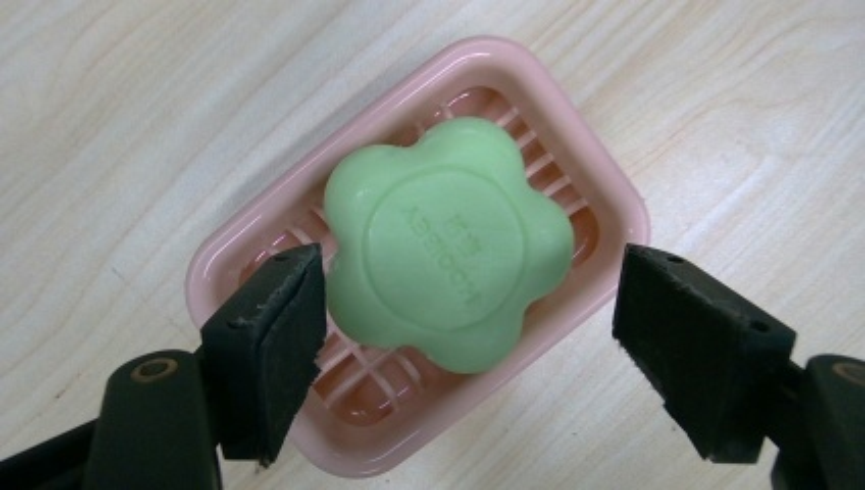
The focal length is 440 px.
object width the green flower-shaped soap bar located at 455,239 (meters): 0.057
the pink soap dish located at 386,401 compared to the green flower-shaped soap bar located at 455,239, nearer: green flower-shaped soap bar
